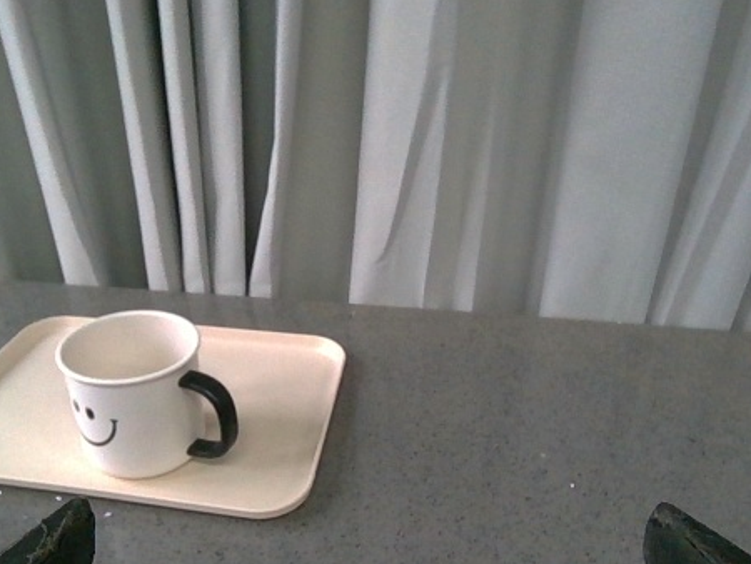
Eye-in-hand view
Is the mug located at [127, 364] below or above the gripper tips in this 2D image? above
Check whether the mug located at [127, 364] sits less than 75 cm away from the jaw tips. yes
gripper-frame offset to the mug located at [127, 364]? left 15.1 cm, down 17.6 cm and forward 36.0 cm
